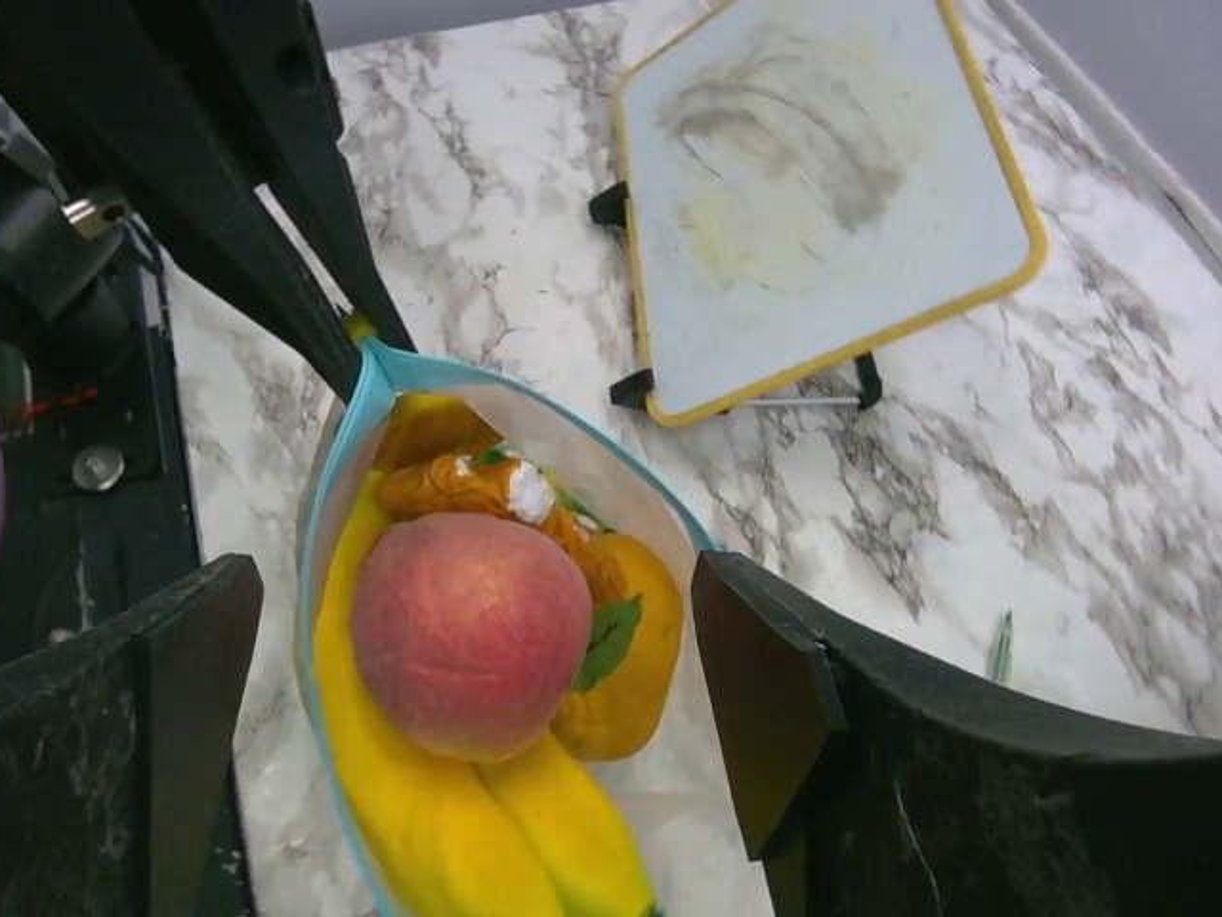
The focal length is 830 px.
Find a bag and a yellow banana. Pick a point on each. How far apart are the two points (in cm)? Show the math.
Bag: pixel (568, 467), depth ≈ 23.6 cm
Yellow banana: pixel (552, 797), depth ≈ 23.6 cm
Offset in the image plane ≈ 9.5 cm
Depth offset = 23.6 - 23.6 = 0.0 cm
Total distance = sqrt(offset in the image plane^2 + depth offset^2) = sqrt(9.5^2 + 0.0^2) = 9.5 cm
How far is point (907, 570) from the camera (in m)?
0.47
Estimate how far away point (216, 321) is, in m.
0.54
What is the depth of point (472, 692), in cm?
21.6
